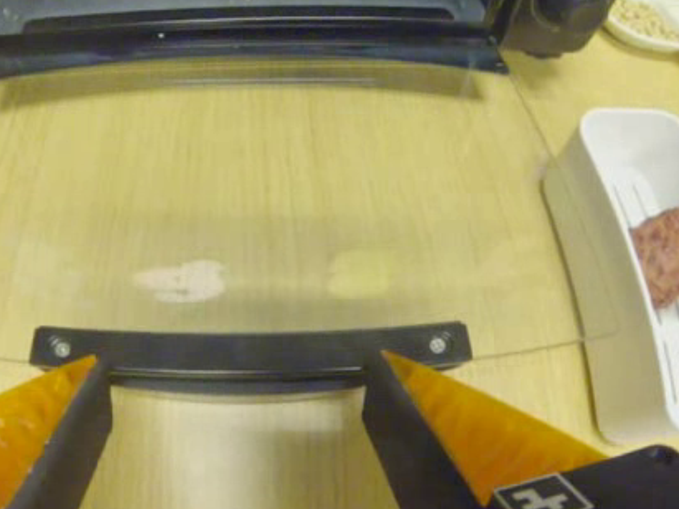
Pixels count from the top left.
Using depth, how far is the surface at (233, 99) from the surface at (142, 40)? Approximately 5.6 centimeters.
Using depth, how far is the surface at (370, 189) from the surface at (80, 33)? Approximately 16.1 centimeters.
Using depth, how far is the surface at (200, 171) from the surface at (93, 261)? Approximately 6.5 centimeters.
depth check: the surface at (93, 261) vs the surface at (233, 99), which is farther The surface at (233, 99).
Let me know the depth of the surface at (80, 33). Approximately 21.0 centimeters.
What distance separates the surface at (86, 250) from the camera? Approximately 19.9 centimeters.
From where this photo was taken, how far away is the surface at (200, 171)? Approximately 22.3 centimeters.
